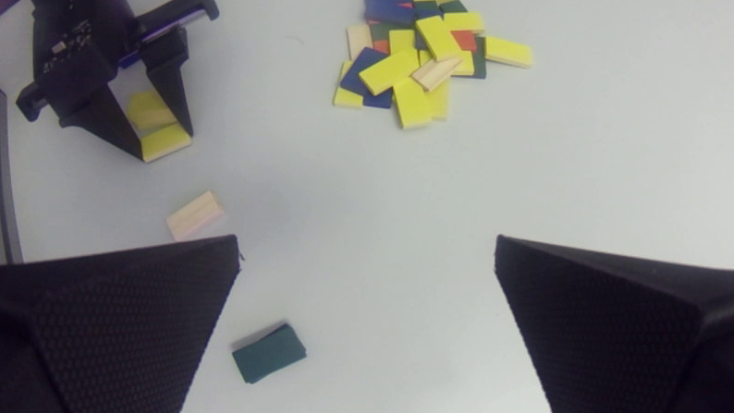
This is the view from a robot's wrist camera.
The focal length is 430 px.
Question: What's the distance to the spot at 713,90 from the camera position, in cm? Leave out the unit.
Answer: 30.5

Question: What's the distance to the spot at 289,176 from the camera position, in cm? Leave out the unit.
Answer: 29.6

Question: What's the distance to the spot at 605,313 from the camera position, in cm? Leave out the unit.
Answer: 6.5

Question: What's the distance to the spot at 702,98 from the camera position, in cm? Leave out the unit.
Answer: 30.2

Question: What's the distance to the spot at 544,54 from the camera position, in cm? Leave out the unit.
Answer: 32.5

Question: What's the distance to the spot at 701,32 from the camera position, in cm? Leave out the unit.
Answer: 33.2

